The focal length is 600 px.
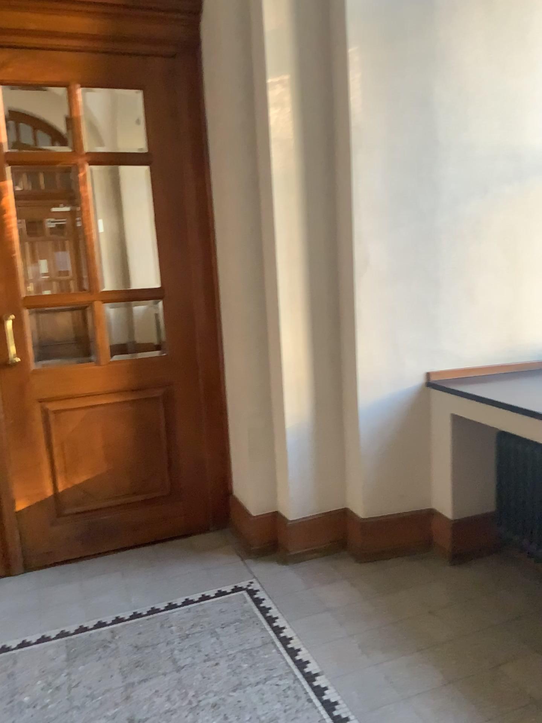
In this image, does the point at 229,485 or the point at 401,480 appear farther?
the point at 229,485

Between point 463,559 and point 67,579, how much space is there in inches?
79.0

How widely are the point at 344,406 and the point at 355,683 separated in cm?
127

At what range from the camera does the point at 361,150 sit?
281 centimetres

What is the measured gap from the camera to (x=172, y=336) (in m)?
3.33

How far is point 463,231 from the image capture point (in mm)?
2998

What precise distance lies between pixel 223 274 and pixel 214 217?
0.29m

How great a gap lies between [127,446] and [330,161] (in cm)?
186

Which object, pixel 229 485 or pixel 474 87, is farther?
pixel 229 485

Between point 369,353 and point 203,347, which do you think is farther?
point 203,347

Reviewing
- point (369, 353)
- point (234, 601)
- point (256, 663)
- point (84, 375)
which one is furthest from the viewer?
point (84, 375)

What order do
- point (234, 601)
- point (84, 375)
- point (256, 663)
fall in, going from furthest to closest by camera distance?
point (84, 375) → point (234, 601) → point (256, 663)

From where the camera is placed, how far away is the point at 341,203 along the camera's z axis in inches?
113

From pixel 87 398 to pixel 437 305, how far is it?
1.90m

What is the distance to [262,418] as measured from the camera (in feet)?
10.4

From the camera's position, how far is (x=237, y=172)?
2924 mm

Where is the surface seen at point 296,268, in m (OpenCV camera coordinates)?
(0.13, -0.42, 2.97)

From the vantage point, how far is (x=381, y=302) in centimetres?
296

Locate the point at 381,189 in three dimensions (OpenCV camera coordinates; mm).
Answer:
(536, -790, 2869)

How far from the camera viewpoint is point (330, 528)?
124 inches

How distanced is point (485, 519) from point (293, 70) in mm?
2420

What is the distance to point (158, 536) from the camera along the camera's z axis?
3428 mm

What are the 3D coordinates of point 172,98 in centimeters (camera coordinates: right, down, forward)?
(-51, -134, 313)
